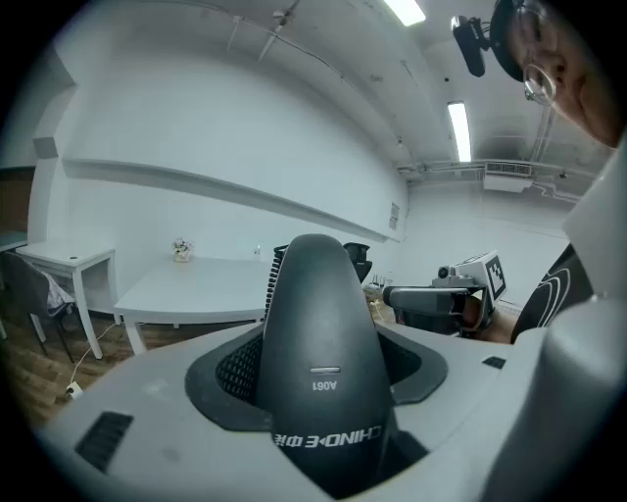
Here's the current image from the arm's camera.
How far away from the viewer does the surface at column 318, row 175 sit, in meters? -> 1.688 meters
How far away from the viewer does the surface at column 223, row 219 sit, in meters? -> 1.280 meters
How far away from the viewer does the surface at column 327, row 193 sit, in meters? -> 1.805 meters
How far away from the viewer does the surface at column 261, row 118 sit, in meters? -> 1.149 meters
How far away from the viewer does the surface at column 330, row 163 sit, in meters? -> 1.760 meters
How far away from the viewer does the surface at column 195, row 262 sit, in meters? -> 1.017 meters
